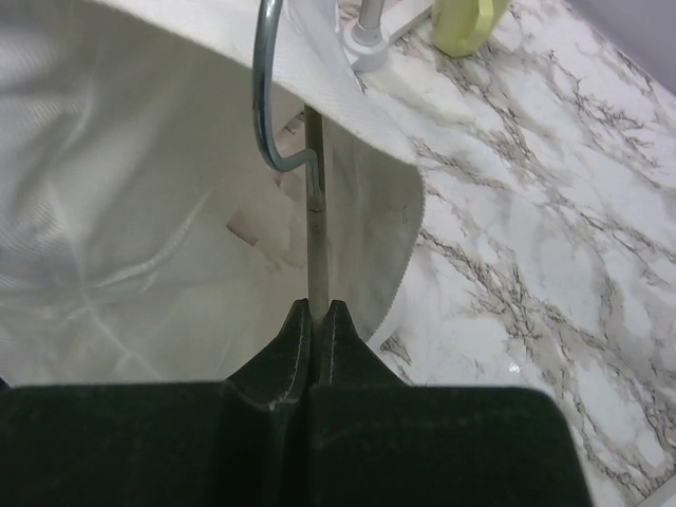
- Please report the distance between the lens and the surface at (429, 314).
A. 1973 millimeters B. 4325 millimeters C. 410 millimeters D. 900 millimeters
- C
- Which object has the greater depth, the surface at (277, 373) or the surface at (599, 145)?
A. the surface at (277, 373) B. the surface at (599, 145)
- B
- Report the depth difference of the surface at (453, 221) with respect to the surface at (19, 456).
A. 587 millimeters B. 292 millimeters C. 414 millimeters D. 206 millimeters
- C
